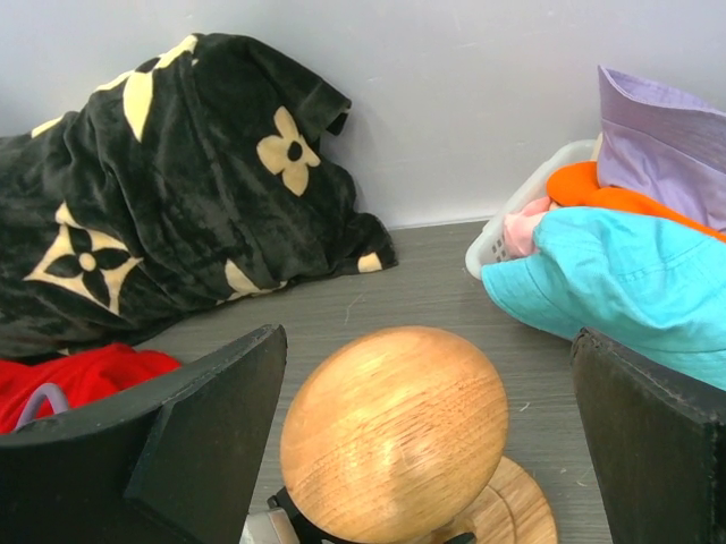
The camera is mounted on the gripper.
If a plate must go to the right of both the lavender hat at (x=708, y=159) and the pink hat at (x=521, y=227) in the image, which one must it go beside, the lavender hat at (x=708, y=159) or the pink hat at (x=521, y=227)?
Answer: the lavender hat
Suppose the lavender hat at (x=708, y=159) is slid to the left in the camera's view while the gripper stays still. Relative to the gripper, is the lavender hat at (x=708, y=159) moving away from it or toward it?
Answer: toward it
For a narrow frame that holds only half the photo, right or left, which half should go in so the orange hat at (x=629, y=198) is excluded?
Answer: left
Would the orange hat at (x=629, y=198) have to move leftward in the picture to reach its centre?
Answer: yes
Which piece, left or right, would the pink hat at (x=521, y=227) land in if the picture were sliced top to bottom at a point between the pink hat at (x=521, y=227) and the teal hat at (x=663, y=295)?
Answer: left
